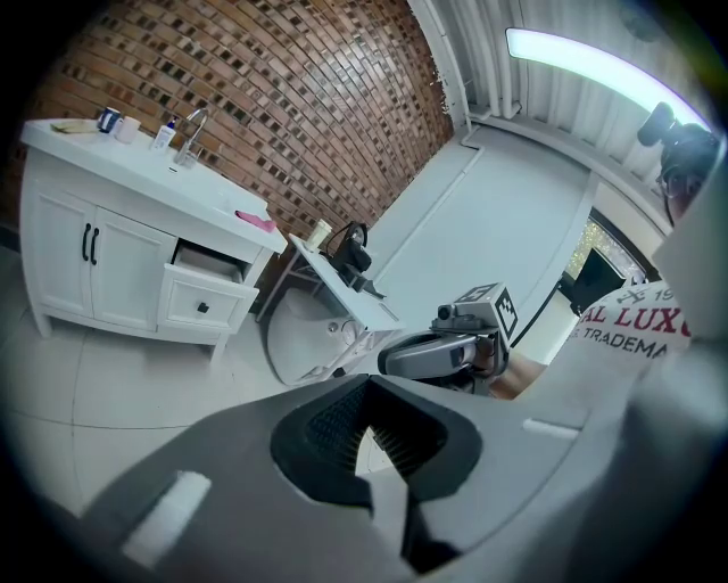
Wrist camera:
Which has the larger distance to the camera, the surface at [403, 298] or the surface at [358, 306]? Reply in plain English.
Between the surface at [403, 298] and the surface at [358, 306], the object deeper in the scene is the surface at [403, 298].

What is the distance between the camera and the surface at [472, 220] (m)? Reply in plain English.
The camera is separated from the surface at [472, 220] by 1.32 meters.

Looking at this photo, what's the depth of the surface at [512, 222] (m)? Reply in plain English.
In camera coordinates, the surface at [512, 222] has a depth of 1.16 meters.

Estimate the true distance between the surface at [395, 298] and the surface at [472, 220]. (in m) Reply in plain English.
Measured point to point, the surface at [395, 298] and the surface at [472, 220] are 0.99 meters apart.

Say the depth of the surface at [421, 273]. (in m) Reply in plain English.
The distance from the camera to the surface at [421, 273] is 1.40 meters.

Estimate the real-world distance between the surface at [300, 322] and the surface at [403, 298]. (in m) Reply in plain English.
The vector from the surface at [300, 322] to the surface at [403, 298] has a length of 0.83 meters.

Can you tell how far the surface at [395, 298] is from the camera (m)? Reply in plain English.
Measured from the camera, the surface at [395, 298] is 1.43 meters away.

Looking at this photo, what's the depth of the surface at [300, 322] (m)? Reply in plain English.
The estimated depth of the surface at [300, 322] from the camera is 0.97 meters.

